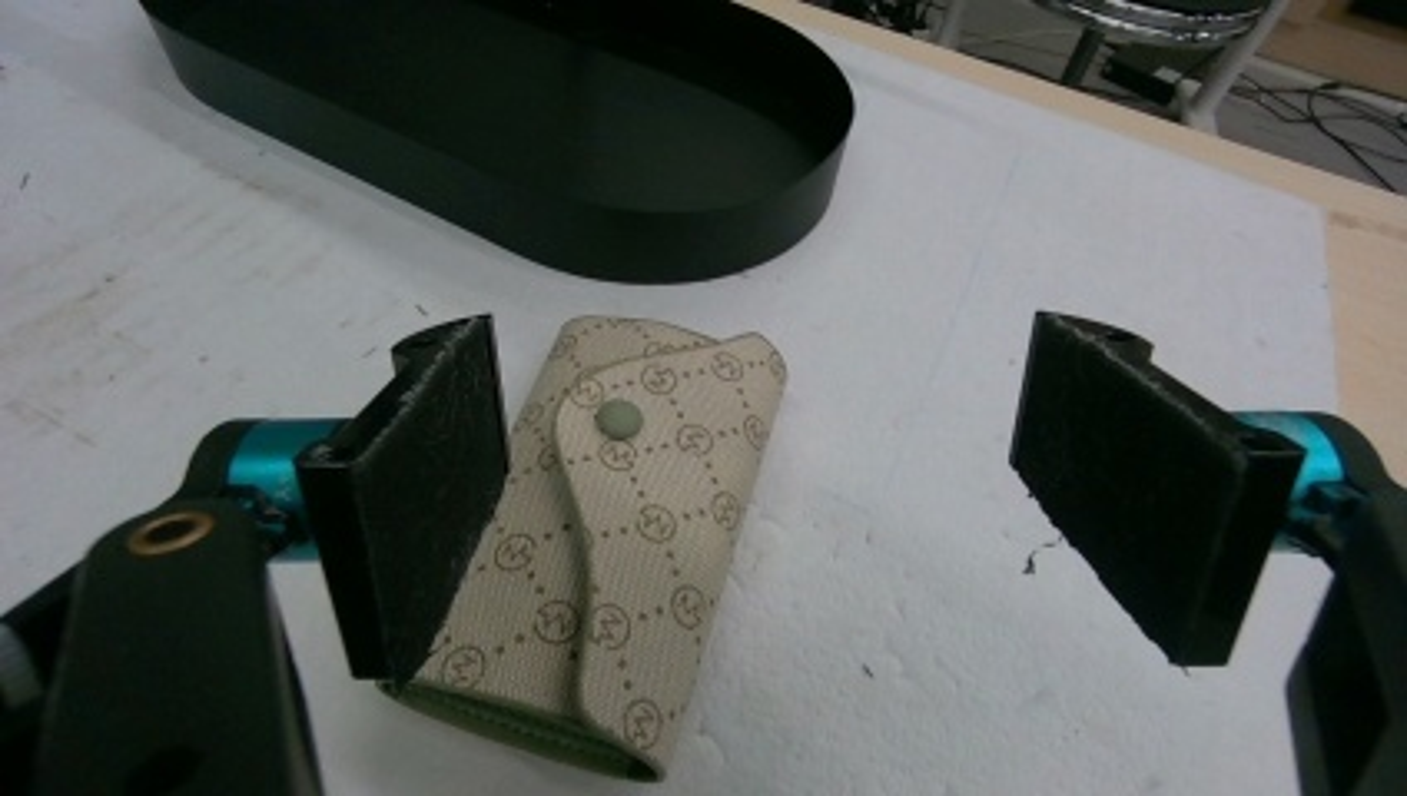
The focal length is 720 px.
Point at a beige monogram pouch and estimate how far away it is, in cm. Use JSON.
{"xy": [559, 671], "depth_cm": 13.5}
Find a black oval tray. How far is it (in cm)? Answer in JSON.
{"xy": [618, 131], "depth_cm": 29.0}
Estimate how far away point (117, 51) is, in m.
0.292
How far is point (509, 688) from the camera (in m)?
0.131
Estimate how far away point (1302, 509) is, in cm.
8.0
